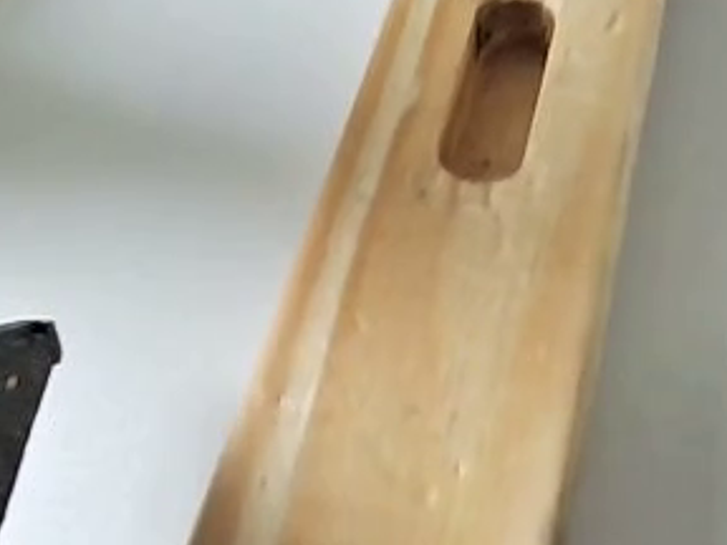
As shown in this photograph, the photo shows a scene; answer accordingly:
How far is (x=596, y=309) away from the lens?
0.300ft

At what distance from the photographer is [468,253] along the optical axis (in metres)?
0.095

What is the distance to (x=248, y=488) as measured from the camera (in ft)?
0.295

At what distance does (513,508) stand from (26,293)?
91 millimetres

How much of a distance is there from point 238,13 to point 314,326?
8.8 centimetres

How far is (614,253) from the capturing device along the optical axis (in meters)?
0.095

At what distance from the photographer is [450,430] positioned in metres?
0.088

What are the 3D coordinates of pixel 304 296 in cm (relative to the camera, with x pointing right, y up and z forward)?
(-0.7, -0.3, 9.6)

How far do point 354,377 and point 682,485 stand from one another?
0.164ft

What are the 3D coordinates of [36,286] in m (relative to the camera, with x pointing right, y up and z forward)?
(-0.055, -0.002, 0.134)

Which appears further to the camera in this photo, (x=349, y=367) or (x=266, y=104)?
(x=266, y=104)

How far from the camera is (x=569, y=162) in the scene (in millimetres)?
100

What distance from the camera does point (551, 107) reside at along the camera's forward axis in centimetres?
10.4

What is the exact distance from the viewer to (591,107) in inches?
4.08

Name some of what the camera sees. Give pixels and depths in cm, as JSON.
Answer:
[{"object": "loose leg", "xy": [465, 402], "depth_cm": 8.8}]

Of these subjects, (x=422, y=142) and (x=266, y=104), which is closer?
(x=422, y=142)

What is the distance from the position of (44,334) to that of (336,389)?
0.122ft
